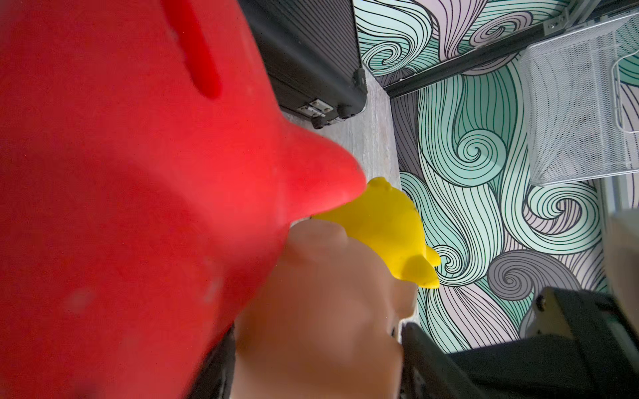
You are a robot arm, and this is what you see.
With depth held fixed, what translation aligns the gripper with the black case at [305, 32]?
0.7 cm to the left, 11.8 cm up
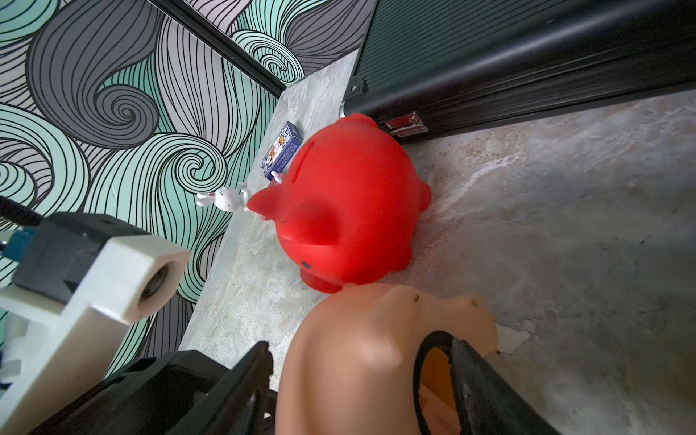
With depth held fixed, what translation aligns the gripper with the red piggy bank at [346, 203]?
0.6 cm to the left, 2.6 cm up
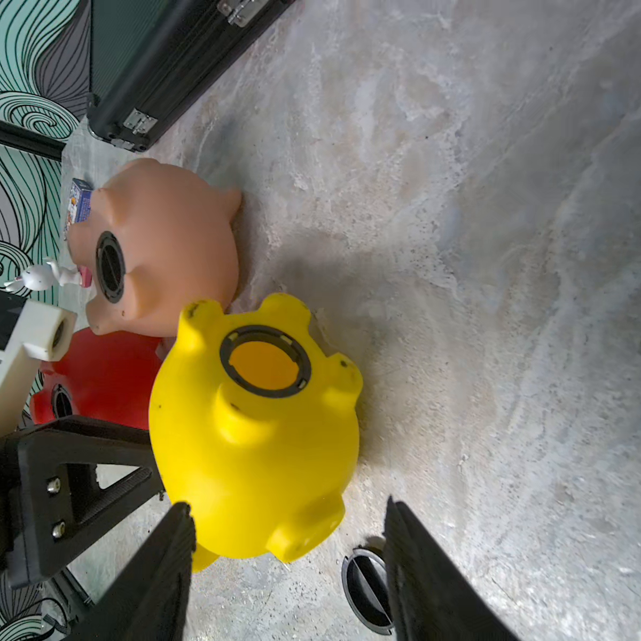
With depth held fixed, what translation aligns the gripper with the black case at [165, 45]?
9.3 cm to the left, 14.0 cm up
